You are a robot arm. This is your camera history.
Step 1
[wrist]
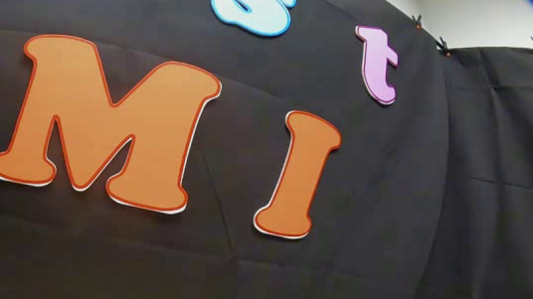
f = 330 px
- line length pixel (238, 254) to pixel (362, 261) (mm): 400
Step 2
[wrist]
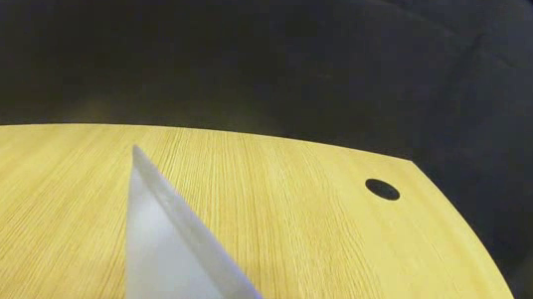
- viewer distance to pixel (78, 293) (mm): 188
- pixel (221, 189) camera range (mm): 371
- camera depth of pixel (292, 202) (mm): 376
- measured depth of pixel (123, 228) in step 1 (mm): 515
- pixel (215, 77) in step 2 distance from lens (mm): 470
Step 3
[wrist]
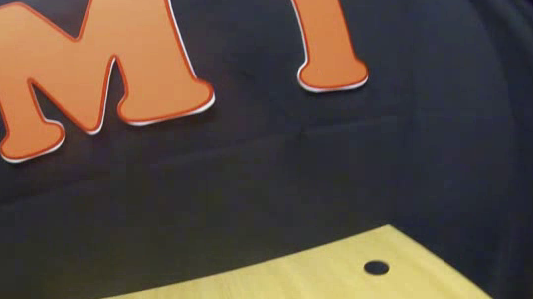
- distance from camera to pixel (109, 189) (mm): 483
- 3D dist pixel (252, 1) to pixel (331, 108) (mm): 247
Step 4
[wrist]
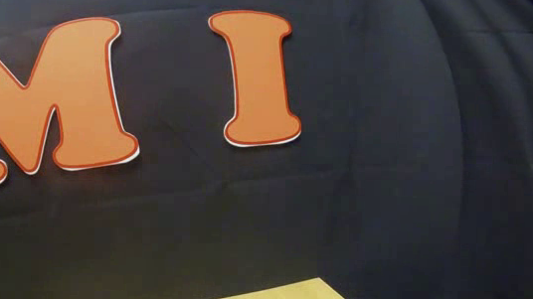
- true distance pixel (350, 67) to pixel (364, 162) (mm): 235
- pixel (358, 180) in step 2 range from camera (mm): 468
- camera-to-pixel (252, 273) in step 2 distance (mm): 256
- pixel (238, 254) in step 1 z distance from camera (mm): 633
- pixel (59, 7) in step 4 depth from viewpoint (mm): 444
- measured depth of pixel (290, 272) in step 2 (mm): 267
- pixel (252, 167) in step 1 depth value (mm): 647
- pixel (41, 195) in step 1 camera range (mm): 443
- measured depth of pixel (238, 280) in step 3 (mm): 618
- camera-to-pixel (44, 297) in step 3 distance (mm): 485
